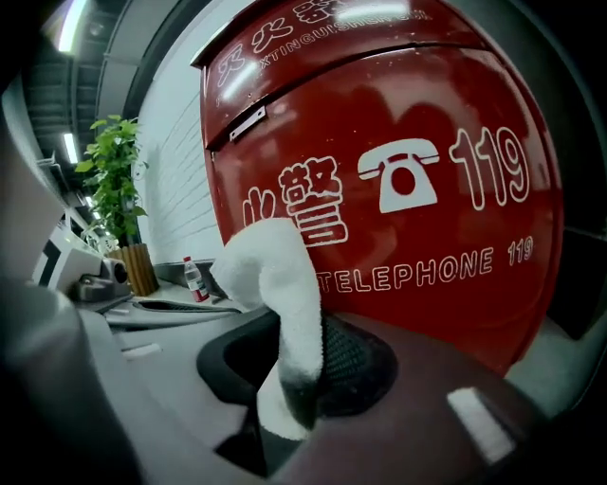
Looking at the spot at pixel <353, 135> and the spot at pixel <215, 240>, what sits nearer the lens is the spot at pixel <353, 135>.
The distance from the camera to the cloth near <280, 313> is 7.7 centimetres.
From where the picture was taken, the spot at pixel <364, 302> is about 9.1 centimetres away.
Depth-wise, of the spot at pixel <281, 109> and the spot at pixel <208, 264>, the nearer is the spot at pixel <281, 109>.
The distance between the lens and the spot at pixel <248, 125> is 10.6 centimetres.
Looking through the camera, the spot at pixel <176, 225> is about 72.6 centimetres away.
